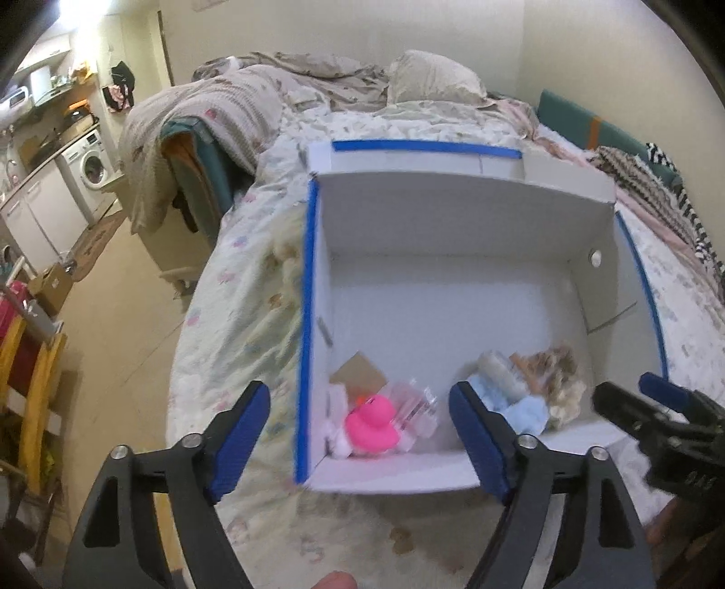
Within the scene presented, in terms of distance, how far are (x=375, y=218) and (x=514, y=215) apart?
14.4 centimetres

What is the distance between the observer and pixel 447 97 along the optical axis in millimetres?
818

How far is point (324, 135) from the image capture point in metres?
0.71

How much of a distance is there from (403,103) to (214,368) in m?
1.01

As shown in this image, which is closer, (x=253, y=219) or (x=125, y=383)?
(x=253, y=219)

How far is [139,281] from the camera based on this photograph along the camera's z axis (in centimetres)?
107.9

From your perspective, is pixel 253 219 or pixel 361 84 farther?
pixel 361 84

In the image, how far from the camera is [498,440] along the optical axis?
0.229 feet

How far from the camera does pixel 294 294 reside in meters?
0.30

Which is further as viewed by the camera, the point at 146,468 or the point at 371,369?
the point at 371,369

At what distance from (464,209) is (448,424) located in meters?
0.20

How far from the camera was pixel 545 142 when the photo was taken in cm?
75.9

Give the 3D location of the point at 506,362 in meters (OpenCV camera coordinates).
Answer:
(0.133, 0.049, 0.225)

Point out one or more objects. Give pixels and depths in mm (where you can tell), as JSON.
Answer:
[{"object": "pillow", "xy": [431, 76], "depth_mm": 804}, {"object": "clear packet", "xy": [415, 407]}, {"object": "white cardboard box", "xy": [453, 217], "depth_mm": 255}, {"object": "pink rubber duck", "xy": [372, 423], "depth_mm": 214}, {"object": "washing machine", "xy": [92, 165]}]

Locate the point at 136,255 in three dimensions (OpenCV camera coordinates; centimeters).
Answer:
(-128.6, -30.6, 120.8)

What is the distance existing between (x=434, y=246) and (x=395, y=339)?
0.11 m

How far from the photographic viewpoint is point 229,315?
311 mm

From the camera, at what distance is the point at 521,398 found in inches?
8.65
